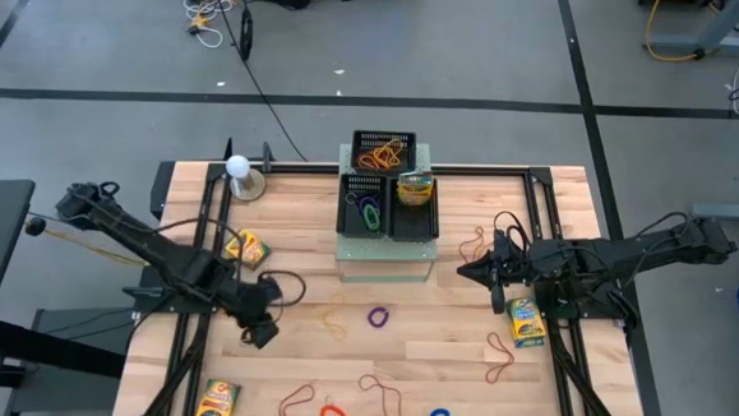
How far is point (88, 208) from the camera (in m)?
0.746
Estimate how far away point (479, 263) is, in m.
0.854
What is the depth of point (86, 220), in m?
0.702
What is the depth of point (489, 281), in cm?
81.8
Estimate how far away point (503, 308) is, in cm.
78.2
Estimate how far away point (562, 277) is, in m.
0.782
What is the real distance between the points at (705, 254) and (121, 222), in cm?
106.4
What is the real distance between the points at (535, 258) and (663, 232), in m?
0.256
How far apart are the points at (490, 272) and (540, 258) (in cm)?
12.6
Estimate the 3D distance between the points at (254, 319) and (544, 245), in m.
0.580
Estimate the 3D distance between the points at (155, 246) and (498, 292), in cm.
63.5
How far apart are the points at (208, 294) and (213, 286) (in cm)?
1.6
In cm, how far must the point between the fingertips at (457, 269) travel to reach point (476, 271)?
4.7
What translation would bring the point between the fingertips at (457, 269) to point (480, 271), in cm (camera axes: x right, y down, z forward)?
3.9, -0.1, -3.8
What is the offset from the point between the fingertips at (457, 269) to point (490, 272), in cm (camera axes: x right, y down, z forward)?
5.7, 0.0, -4.9
